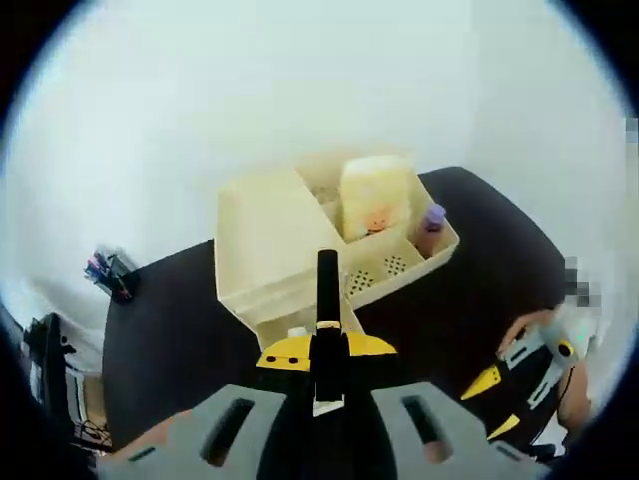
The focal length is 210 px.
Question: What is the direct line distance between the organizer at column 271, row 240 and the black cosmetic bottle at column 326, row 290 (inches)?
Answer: 5.0

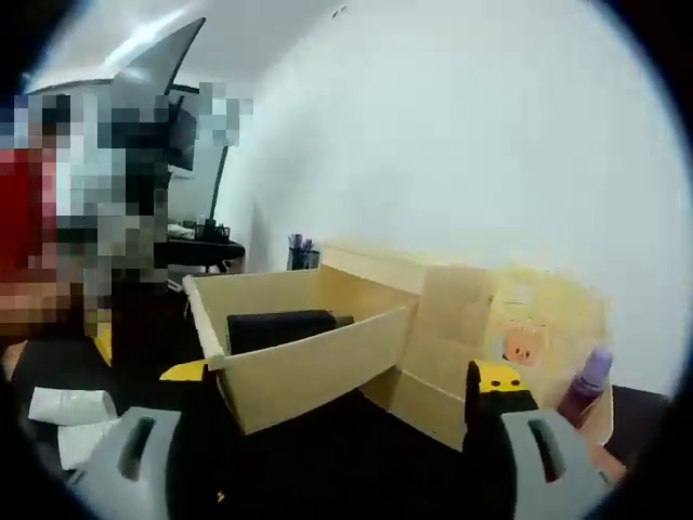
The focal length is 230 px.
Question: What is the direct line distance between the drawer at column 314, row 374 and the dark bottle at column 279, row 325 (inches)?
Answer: 2.6

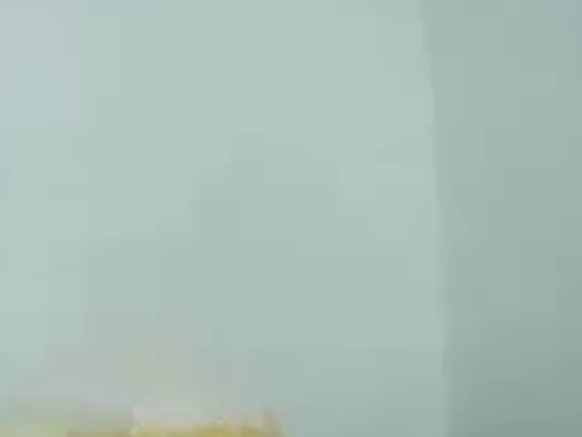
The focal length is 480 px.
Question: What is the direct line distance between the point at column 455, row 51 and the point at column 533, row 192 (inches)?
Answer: 12.9

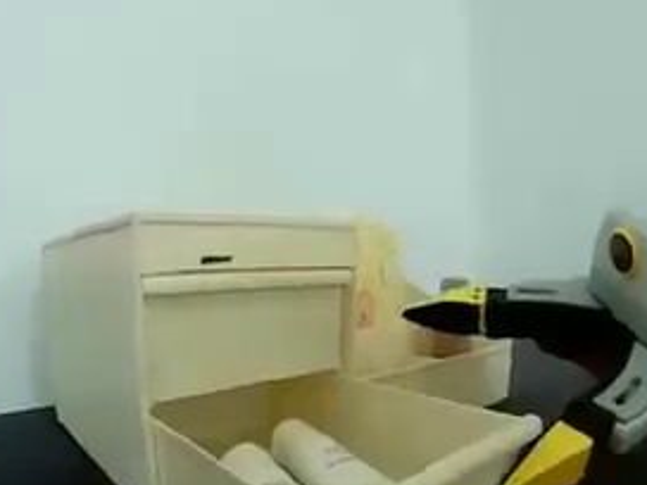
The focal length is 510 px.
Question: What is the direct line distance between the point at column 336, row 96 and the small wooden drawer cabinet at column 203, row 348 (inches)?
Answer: 20.1

